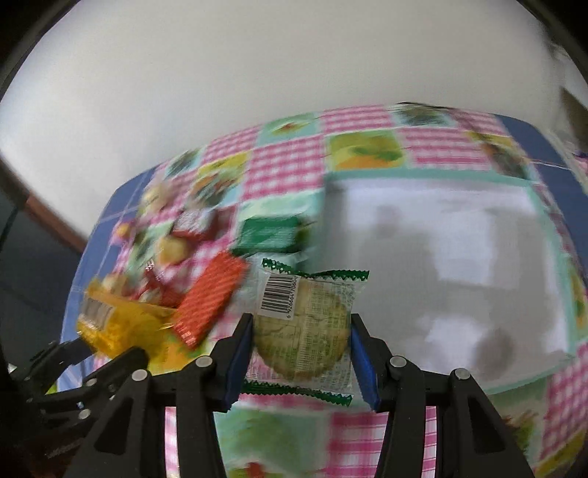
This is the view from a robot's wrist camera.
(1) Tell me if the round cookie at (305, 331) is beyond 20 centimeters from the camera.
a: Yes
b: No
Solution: b: No
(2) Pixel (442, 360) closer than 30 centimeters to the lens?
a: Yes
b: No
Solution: a: Yes
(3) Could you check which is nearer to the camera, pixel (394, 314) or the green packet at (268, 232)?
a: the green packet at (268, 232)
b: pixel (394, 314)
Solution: b: pixel (394, 314)
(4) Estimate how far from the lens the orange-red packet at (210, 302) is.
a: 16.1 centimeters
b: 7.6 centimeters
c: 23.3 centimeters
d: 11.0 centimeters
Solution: c: 23.3 centimeters
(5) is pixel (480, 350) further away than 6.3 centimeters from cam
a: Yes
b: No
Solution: a: Yes
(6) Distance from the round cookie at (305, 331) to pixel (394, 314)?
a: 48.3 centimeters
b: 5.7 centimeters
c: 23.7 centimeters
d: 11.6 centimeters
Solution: d: 11.6 centimeters
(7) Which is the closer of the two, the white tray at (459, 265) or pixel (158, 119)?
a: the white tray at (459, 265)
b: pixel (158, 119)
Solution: a: the white tray at (459, 265)
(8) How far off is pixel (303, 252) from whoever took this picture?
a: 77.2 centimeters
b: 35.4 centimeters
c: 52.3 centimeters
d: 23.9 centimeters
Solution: d: 23.9 centimeters
